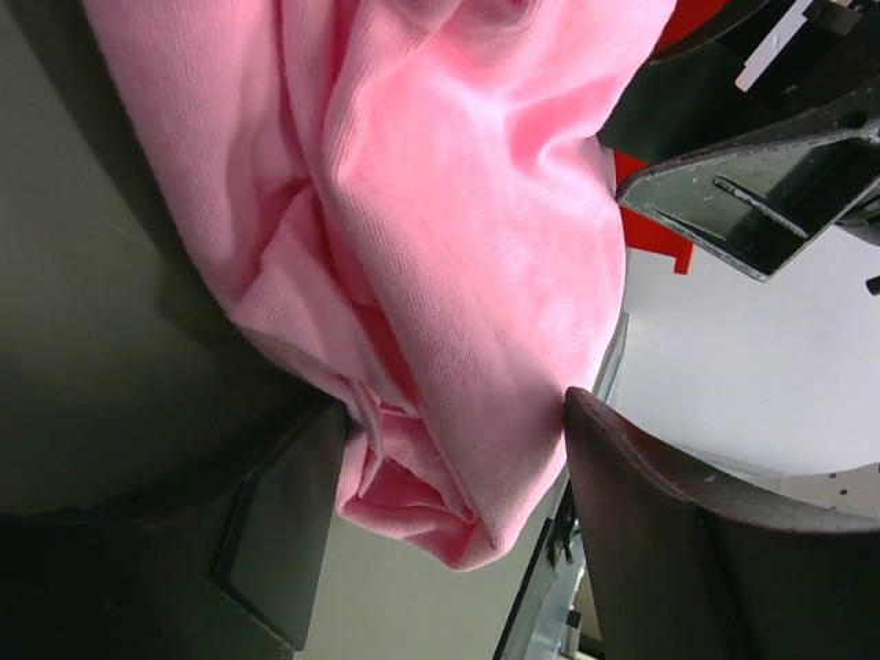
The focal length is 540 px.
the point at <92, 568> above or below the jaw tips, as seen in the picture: below
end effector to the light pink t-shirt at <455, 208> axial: 0.015 meters
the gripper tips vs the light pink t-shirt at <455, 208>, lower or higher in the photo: lower
